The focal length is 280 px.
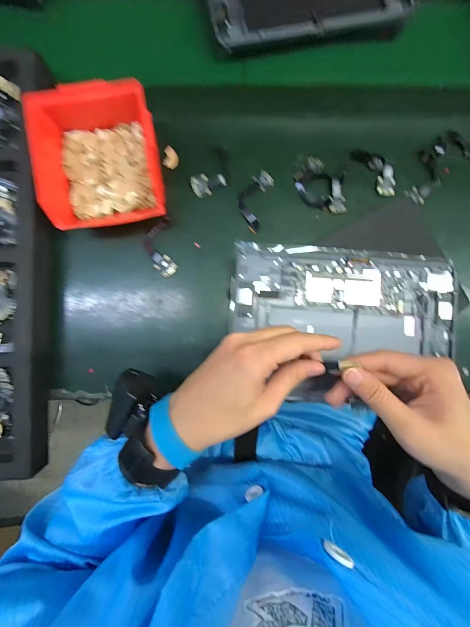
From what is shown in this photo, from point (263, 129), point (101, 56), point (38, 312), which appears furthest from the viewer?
point (101, 56)

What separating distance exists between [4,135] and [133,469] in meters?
0.40

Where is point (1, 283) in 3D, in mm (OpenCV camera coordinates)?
(-273, -35, 325)

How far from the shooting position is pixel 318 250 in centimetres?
32.8

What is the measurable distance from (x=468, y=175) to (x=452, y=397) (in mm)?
321

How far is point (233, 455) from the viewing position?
0.40 metres

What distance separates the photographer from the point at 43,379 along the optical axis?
32.0 centimetres

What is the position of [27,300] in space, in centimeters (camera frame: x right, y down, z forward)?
(-23.0, -1.5, 30.8)

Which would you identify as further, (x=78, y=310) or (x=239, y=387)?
(x=78, y=310)

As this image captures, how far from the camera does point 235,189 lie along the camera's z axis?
1.149 ft

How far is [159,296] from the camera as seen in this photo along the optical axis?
34.3cm

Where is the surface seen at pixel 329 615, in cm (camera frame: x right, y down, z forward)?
(6.4, 20.5, 18.9)

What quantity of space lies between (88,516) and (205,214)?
0.33m

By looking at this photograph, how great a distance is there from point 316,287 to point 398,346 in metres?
0.12

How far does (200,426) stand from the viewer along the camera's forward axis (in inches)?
8.43

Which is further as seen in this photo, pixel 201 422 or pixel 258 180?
pixel 258 180

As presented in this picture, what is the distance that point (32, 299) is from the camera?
0.31 meters

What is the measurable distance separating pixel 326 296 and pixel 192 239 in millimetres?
178

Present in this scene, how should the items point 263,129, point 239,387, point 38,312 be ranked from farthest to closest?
point 263,129
point 38,312
point 239,387

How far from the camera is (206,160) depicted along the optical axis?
1.142ft

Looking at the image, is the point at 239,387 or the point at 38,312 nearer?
the point at 239,387

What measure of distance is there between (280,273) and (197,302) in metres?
0.11

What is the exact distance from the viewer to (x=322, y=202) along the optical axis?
0.35m
